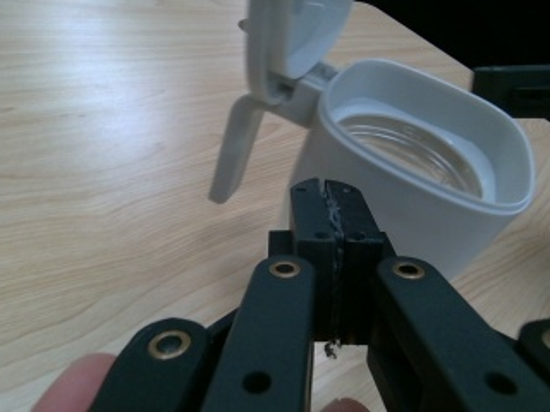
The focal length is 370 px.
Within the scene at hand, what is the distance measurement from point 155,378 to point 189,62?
31.7cm

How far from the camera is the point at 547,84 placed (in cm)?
17.1

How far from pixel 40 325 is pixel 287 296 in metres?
0.136

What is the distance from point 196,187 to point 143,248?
0.053 m

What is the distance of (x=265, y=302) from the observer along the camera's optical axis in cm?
6.4

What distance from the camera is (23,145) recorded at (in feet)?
0.719

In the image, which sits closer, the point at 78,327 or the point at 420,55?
the point at 78,327

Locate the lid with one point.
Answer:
(294, 33)

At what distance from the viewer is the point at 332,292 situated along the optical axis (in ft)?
0.266

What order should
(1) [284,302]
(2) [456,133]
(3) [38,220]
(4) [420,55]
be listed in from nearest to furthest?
(1) [284,302]
(2) [456,133]
(3) [38,220]
(4) [420,55]

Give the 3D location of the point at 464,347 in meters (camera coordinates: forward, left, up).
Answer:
(0.053, -0.027, -0.020)

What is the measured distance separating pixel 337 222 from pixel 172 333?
43mm

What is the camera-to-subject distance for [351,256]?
0.079 m

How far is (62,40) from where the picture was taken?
0.306 m

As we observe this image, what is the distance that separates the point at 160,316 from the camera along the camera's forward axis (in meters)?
0.168

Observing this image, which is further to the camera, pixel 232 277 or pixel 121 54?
pixel 121 54

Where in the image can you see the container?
[428,170]

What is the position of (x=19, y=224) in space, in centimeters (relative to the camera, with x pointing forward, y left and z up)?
(18.4, 12.4, -0.9)

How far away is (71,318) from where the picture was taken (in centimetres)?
15.9
